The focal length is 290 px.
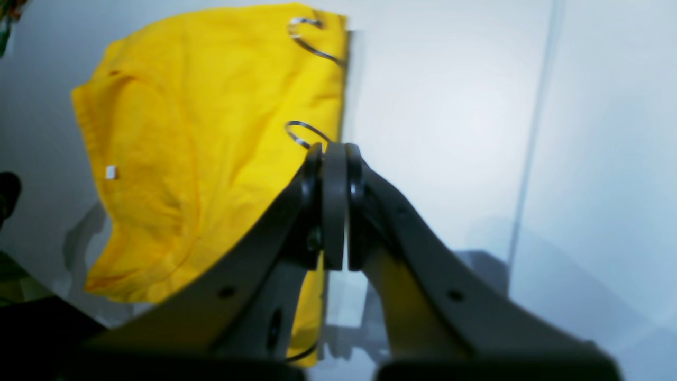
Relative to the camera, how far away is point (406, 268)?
0.065 metres

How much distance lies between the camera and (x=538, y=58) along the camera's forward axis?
0.524 feet

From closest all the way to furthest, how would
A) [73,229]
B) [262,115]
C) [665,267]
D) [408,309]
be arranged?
[408,309], [665,267], [262,115], [73,229]

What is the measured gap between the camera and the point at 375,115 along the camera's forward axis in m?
0.197

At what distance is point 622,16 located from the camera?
5.69 inches

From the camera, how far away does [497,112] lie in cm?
16.8

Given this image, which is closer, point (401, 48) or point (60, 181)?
point (401, 48)

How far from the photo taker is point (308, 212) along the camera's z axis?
88 millimetres

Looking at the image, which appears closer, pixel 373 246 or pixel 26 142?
pixel 373 246

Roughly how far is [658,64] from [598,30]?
0.106ft

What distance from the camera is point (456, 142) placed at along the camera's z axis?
0.177 m

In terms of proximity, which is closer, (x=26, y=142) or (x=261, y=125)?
(x=261, y=125)

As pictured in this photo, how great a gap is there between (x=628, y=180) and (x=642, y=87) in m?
0.047

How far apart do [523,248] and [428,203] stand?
0.058 metres

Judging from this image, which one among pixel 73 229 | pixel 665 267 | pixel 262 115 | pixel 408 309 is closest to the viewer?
pixel 408 309

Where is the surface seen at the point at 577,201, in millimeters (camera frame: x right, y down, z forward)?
(128, 6, 155)

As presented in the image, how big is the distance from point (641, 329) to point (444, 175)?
0.413 ft

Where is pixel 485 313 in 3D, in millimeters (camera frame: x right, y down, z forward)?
(27, 23, 54)

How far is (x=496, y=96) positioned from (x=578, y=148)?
51 millimetres

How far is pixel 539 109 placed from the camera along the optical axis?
160mm

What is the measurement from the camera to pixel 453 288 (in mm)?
59

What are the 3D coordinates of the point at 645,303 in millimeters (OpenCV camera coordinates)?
(156, 57, 145)

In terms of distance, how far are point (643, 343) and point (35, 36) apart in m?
0.676
